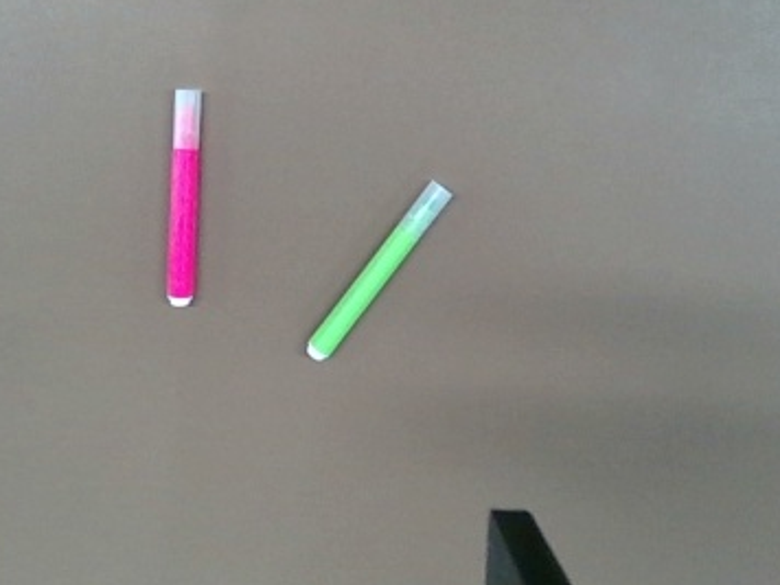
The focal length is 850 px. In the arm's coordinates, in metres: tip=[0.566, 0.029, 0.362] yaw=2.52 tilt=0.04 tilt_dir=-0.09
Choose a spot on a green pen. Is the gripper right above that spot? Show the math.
Green pen: pixel (397, 246)
Spot straight below the gripper: (299, 239)
Offset right in the picture ~ 0.060 m
Offset up in the picture ~ -0.004 m
Picture right, in the arm's axes = (cos(yaw), sin(yaw)) = (cos(2.52), sin(2.52)) = (-0.813, 0.582)
Picture up, in the arm's axes = (-sin(yaw), cos(yaw)) = (-0.582, -0.813)
Move = offset right * picture right + offset up * picture up = 0.060 * (-0.813, 0.582) + (-0.004) * (-0.582, -0.813) = (-0.046, 0.038) m
Goal = tip + move = (0.566, 0.029) + (-0.046, 0.038) = (0.520, 0.067) m
Distance to move = sqrt((-0.046)**2 + 0.038**2) = 0.060 m
Lined up (within 0.02 m)? 0.060 >= 0.02, so no
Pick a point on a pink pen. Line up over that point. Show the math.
Pink pen: pixel (189, 97)
Spot straight below the gripper: (299, 239)
Offset right in the picture ~ -0.064 m
Offset up in the picture ~ 0.088 m
Picture right, in the arm's axes = (cos(yaw), sin(yaw)) = (cos(2.52), sin(2.52)) = (-0.813, 0.582)
Picture up, in the arm's axes = (-sin(yaw), cos(yaw)) = (-0.582, -0.813)
Move = offset right * picture right + offset up * picture up = -0.064 * (-0.813, 0.582) + 0.088 * (-0.582, -0.813) = (0.001, -0.109) m
Goal = tip + move = (0.566, 0.029) + (0.001, -0.109) = (0.567, -0.080) m
Distance to move = sqrt(0.001**2 + (-0.109)**2) = 0.109 m
Lined up to begin with (within 0.02 m)? 0.109 >= 0.02, so no
